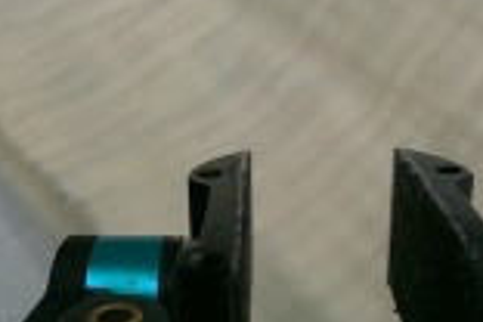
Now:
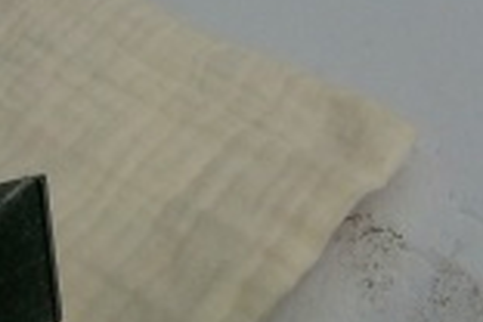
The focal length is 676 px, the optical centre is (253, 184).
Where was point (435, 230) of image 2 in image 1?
out of view
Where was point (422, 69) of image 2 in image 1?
out of view
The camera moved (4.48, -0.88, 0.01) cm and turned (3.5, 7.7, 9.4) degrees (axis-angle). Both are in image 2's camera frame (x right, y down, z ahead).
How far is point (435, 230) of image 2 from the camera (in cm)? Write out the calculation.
In image 1: out of view, so can't triangulate
Depth ≈ 16.9 cm
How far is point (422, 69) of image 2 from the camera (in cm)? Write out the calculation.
In image 1: out of view, so can't triangulate
Depth ≈ 20.7 cm
